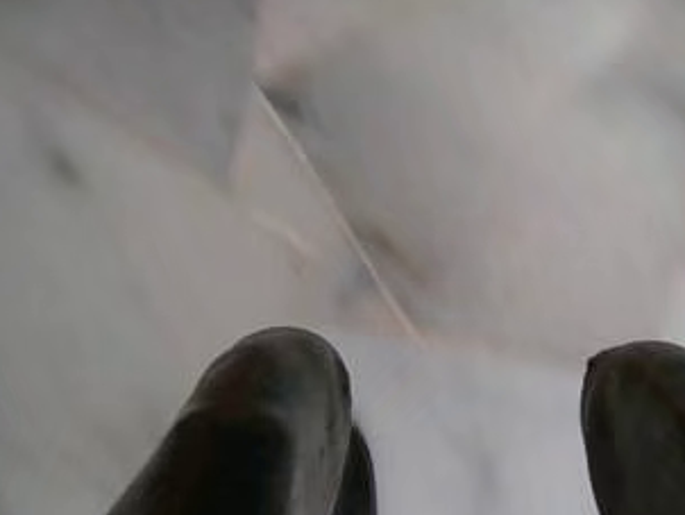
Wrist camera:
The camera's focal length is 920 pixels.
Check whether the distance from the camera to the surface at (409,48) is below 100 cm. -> Yes.
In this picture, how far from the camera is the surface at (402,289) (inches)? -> 25.6 in.
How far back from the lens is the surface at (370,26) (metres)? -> 0.666 m.
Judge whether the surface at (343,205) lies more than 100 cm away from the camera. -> No.
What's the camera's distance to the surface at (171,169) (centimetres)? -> 65.9 cm.
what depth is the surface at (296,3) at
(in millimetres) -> 668 mm.
